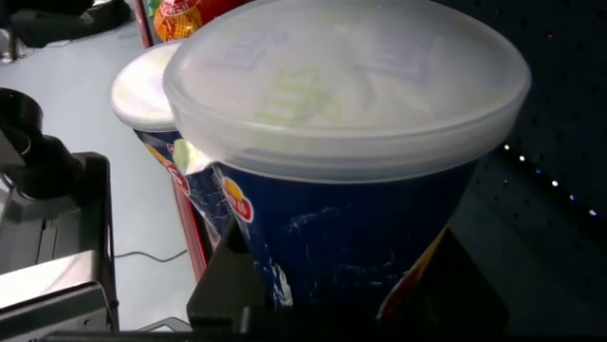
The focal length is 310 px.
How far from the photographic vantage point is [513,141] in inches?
12.03

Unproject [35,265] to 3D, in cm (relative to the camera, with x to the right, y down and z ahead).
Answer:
(-36.7, 13.1, 42.6)

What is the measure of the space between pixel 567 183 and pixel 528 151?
42mm

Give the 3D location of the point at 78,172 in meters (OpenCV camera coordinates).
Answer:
(-0.367, 0.004, 0.507)

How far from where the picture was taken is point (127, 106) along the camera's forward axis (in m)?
0.144

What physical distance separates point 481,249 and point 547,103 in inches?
5.81

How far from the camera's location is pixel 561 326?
267 mm

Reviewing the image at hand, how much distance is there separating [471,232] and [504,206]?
4.3 centimetres

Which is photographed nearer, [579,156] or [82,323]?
[579,156]

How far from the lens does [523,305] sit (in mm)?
278

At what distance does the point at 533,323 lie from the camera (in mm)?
271

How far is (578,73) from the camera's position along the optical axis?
23.5 cm

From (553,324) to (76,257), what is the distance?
0.559 metres

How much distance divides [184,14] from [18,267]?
1.462 feet

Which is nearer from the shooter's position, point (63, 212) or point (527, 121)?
point (527, 121)

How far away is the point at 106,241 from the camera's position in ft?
1.538

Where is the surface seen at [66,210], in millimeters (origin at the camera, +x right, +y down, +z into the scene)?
(-366, 63, 481)

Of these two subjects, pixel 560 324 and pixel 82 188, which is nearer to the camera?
pixel 560 324

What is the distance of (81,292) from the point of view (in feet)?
1.334

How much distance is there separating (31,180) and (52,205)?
49 mm

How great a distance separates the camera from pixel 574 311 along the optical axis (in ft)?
0.888
